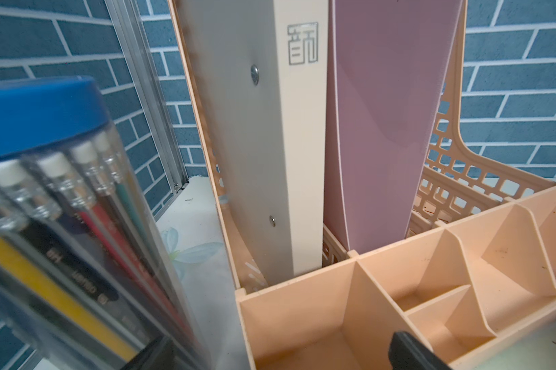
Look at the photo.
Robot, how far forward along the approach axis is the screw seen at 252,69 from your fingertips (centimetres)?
About 6.7 centimetres.

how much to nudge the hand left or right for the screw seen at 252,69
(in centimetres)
1.5 centimetres to the left.

